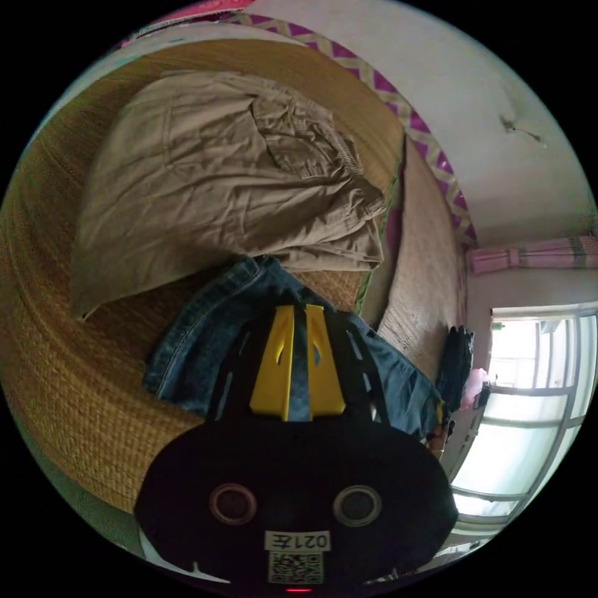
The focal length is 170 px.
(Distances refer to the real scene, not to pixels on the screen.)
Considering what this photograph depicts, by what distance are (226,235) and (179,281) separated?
0.203 ft

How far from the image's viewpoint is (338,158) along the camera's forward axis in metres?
0.223

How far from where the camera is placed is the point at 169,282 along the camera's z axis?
0.441 feet

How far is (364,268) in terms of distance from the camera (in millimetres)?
270

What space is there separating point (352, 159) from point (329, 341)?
0.327 m

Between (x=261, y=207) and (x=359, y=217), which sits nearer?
(x=261, y=207)

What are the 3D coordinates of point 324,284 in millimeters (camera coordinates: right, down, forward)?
(31, -26, 232)

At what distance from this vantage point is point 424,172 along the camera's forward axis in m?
0.730

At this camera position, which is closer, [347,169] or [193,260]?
[193,260]

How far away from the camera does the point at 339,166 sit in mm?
222

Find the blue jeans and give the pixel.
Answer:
(205, 336)

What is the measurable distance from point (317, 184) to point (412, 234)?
413 millimetres

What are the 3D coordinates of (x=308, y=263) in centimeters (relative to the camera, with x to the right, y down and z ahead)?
(0.8, -4.7, 20.3)

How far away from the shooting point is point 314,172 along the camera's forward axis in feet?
0.643

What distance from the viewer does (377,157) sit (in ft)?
1.184

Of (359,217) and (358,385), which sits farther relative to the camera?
(359,217)

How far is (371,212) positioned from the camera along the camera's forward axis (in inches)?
9.86

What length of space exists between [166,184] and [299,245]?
14.8cm
